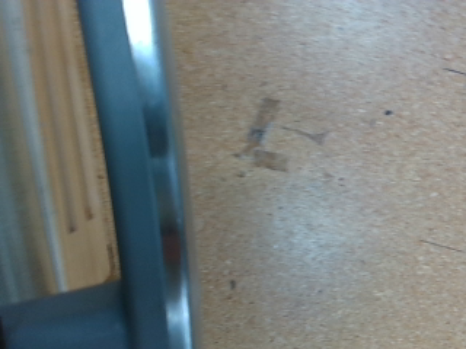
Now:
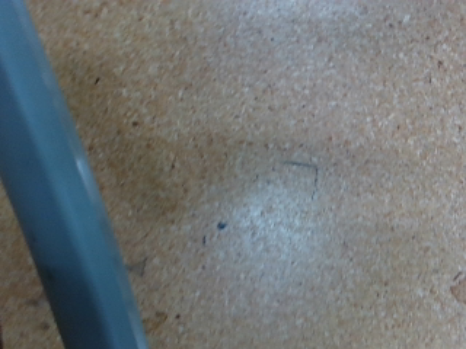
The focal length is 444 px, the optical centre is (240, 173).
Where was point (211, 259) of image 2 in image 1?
[376, 138]
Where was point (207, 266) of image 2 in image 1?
[371, 143]
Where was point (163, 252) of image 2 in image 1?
[340, 128]
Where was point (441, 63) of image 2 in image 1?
out of view
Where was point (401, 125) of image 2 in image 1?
out of view
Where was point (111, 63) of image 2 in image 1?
out of view
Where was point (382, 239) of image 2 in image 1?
out of view
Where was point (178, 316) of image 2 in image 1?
[341, 178]
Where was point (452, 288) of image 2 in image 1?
out of view
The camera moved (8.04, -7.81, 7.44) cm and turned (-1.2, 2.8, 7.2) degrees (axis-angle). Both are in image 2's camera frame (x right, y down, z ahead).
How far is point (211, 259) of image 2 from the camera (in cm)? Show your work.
Match in image 1: (376, 138)
Lens distortion: small
Without the rotation = (376, 138) rotated by (1.2, -2.8, -7.2) degrees = (347, 114)
Shift in y = 114 - 259 = -145 px
Pixels from centre = 114 - 173 = -59 px
Depth = (focal length * move down - pixels from centre * move ahead) / shift = (444 * (-7.81) - (-59) * 7.44) / (-145) = (-3467.64 - (-438.96)) / (-145) = -3028.68 / (-145) = 20.9 cm
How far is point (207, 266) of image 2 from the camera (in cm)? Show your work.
Match in image 1: (371, 143)
Lens distortion: small
Without the rotation = (371, 143) rotated by (1.2, -2.8, -7.2) degrees = (343, 119)
Shift in y = 119 - 266 = -147 px
Pixels from centre = 119 - 173 = -54 px
Depth = (focal length * move down - pixels from centre * move ahead) / shift = (444 * (-7.81) - (-54) * 7.44) / (-147) = (-3467.64 - (-401.76)) / (-147) = -3065.88 / (-147) = 20.9 cm
